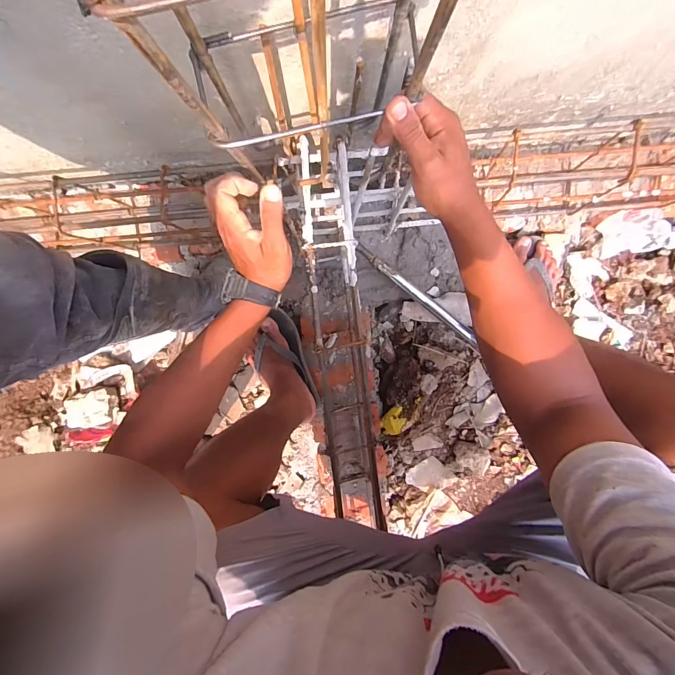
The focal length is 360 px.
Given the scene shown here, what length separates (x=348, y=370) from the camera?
0.796 metres

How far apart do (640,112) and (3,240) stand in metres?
0.905

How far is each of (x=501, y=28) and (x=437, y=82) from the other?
99 millimetres

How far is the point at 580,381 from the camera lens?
1.133ft

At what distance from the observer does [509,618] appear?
0.804 ft

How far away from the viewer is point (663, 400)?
371mm

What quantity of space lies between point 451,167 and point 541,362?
0.683 feet

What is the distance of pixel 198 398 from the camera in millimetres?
386

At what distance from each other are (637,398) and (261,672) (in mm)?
443

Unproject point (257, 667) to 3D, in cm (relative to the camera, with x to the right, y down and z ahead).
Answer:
(-4.4, 18.2, 19.7)

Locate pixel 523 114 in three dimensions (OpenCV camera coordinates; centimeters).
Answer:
(30.6, -36.7, 58.6)

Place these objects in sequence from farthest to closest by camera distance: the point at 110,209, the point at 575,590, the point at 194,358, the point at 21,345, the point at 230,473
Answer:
1. the point at 110,209
2. the point at 230,473
3. the point at 194,358
4. the point at 21,345
5. the point at 575,590

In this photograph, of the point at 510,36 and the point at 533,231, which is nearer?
the point at 510,36

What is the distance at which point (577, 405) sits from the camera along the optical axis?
339mm

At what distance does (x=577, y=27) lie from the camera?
0.386 metres

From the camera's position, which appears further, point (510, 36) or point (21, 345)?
point (510, 36)

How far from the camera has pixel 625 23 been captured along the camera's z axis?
39.3 centimetres

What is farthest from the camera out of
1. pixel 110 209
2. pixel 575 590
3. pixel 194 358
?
pixel 110 209

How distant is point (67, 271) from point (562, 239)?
0.850 metres

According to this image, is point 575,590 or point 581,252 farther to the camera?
point 581,252

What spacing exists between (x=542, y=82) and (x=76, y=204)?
87.5 cm

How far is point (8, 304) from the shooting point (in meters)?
0.291

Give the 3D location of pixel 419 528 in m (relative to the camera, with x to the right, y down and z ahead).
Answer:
(0.212, 0.494, 0.920)
